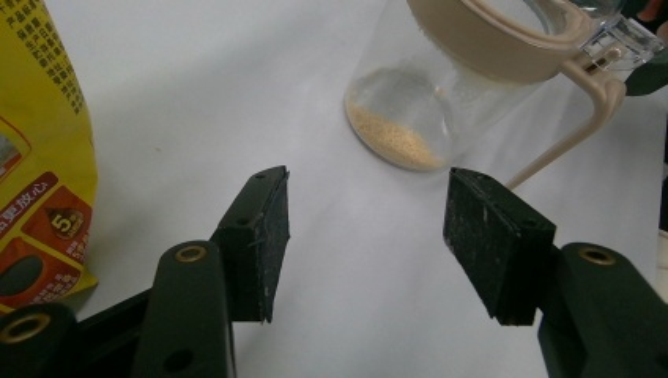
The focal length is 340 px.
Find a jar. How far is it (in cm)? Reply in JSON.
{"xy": [408, 118], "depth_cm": 17.2}
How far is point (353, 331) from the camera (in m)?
0.15
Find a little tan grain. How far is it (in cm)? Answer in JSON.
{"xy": [394, 142], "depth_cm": 18.3}
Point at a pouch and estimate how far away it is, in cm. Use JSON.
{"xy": [38, 158], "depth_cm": 9.0}
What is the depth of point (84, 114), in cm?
10.0
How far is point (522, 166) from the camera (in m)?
0.23
